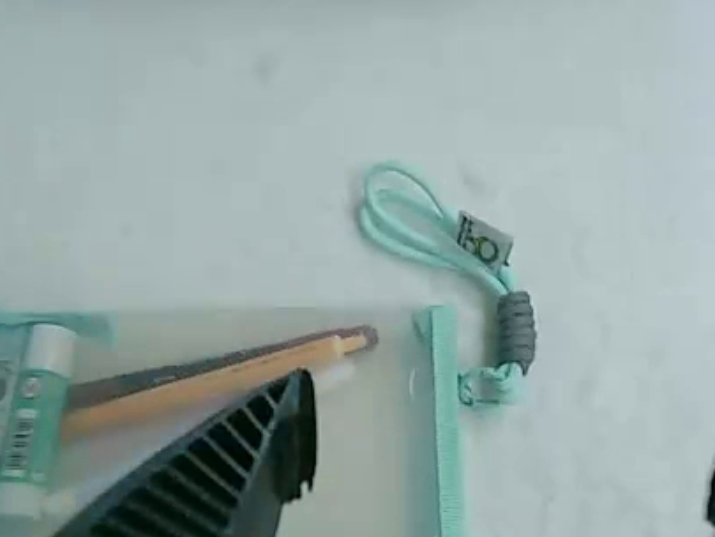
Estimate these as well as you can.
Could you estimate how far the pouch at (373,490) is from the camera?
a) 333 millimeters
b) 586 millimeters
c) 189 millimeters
a) 333 millimeters
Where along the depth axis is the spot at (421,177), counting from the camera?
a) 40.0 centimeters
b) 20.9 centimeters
a) 40.0 centimeters
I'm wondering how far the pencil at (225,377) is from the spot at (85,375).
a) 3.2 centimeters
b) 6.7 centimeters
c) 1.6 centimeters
b) 6.7 centimeters
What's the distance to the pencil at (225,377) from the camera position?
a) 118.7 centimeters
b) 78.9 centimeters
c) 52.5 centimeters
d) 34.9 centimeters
d) 34.9 centimeters
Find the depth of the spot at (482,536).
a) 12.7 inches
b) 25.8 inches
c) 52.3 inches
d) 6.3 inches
a) 12.7 inches
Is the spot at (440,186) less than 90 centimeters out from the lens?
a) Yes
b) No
a) Yes
